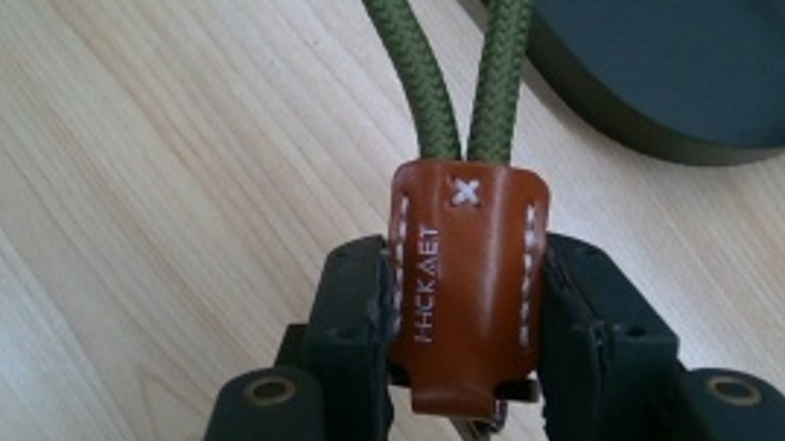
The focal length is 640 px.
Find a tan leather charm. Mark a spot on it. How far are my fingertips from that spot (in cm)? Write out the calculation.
Where the fingertips would meet: at (457, 287), depth: about 11.2 cm
Tan leather charm: at (465, 240), depth: about 9.2 cm
Forward = object depth - fingertip depth = 9.2 - 11.2 = -2.0 cm
Right of the fingertips: about 0.0 cm
Down from the fingertips: about -0.8 cm
Total distance = sqrt(forward^2 + right^2 + down^2) = sqrt((-2.0)^2 + 0.0^2 + (-0.8)^2) = 2.2 cm
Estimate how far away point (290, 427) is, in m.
0.065
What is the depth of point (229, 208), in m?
0.232
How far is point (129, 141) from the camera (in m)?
0.234
